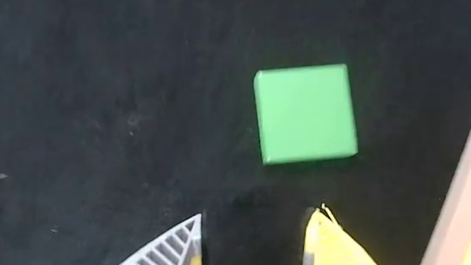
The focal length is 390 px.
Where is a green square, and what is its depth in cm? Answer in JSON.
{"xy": [305, 110], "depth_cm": 14.5}
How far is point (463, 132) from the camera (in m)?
0.158
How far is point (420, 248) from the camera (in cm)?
15.3
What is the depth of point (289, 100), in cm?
14.6
